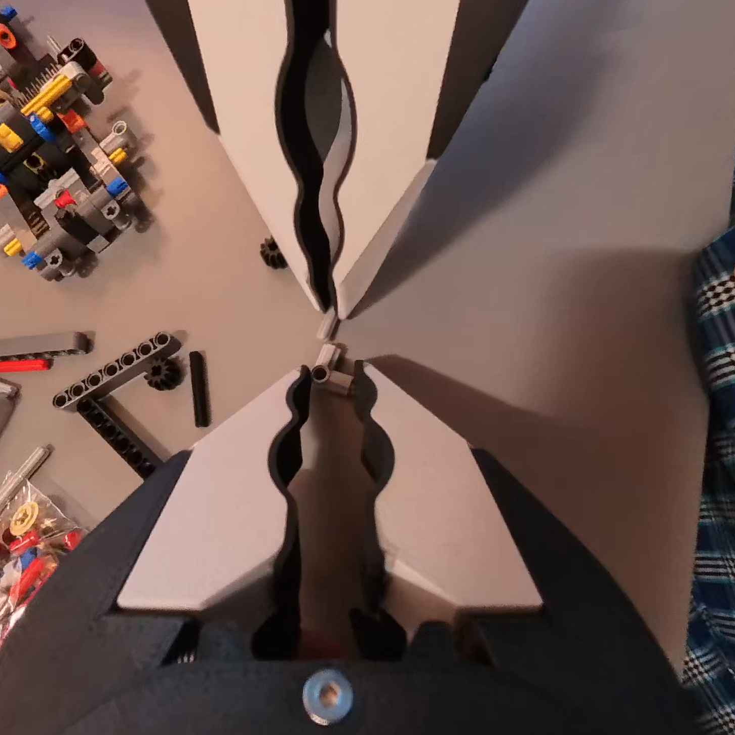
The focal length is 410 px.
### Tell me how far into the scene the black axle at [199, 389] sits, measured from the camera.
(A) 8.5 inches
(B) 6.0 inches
(B) 6.0 inches

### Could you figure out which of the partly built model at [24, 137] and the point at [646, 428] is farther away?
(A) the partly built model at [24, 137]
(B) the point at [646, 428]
(A) the partly built model at [24, 137]

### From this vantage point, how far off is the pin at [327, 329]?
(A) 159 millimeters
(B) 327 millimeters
(A) 159 millimeters

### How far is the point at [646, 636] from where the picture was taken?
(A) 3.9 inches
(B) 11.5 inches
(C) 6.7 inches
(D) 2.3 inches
(D) 2.3 inches

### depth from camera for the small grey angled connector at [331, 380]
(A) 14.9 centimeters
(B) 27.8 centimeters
(A) 14.9 centimeters

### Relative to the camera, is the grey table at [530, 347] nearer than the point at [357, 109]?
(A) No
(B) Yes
(A) No

